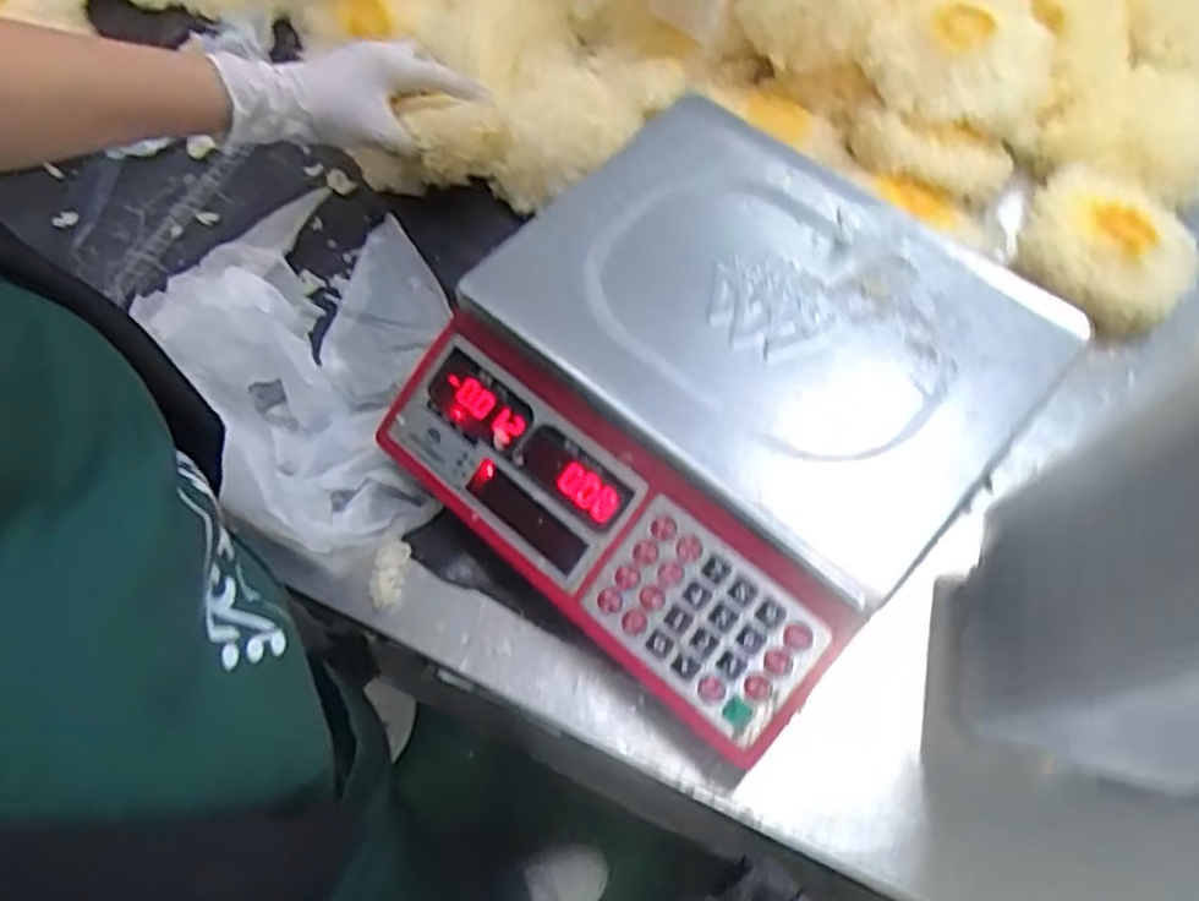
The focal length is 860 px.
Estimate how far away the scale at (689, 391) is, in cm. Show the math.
Edge pixels: (878, 197), (549, 602)
Real size ≈ 30.9 cm
Apparent size = √((878 − 549)² + (602 − 197)²) = 522 px
Distance from the camera = focal length × real size / apparent size = 860 × 30.9 / 522 = 50.9 cm
